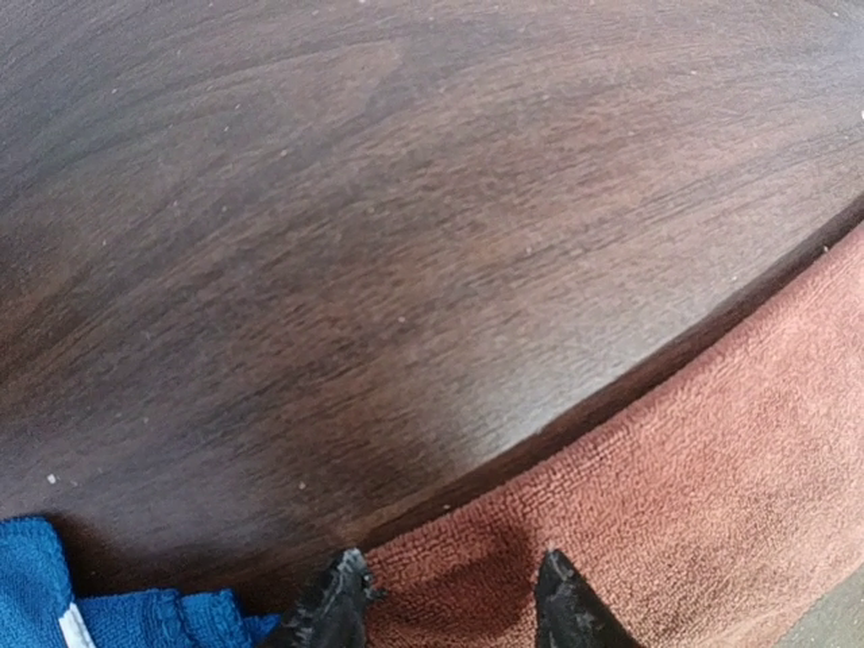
[request] The blue towel at pixel (213, 617) is to the right of the end effector, true? Write 1 for yes and 0 for no.
[reply] 0
[request] I'm the arm. In my wrist camera, how far is the blue towel at pixel (213, 617) above or below where I'm pointing?
[reply] 0.002 m down
[request] How does the arm need to move the fingertips, in the gripper frame, to reach the brown towel at pixel (706, 509)?
[reply] 0.070 m right, 0.001 m up, 0.013 m forward
